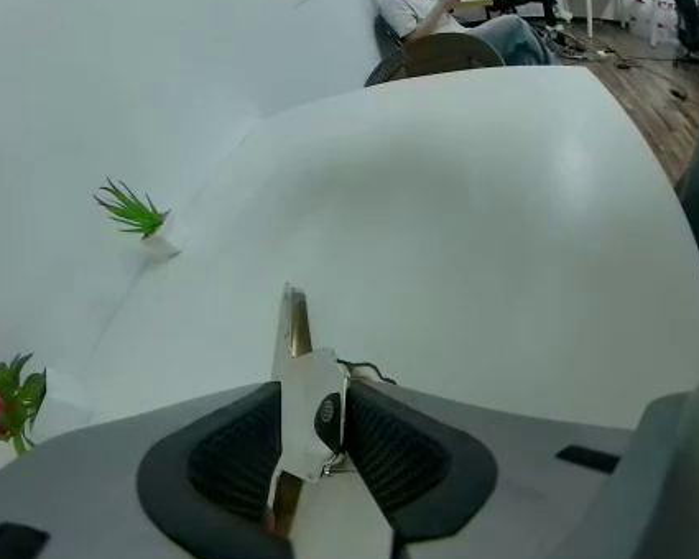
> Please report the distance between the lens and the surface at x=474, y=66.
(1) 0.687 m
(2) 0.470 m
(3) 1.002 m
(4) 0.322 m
1
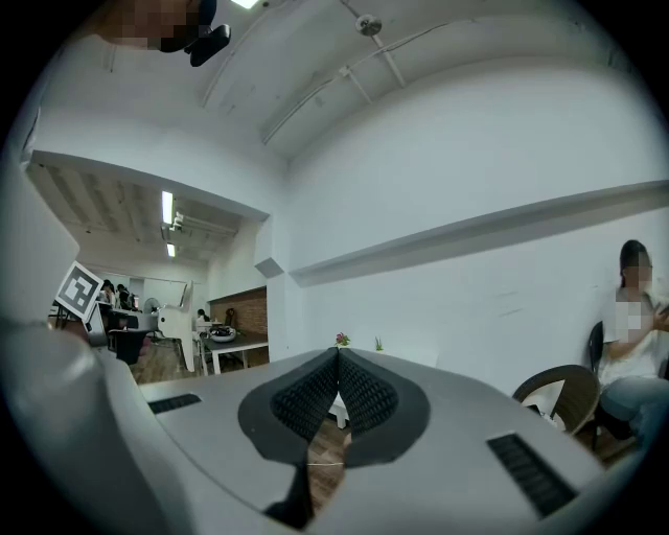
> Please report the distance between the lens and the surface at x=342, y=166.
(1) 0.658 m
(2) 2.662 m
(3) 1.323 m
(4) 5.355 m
3
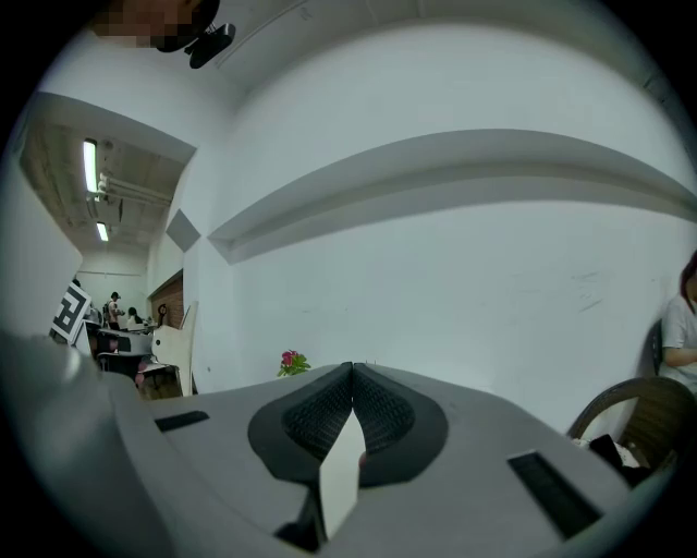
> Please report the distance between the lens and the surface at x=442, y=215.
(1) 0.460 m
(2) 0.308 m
1
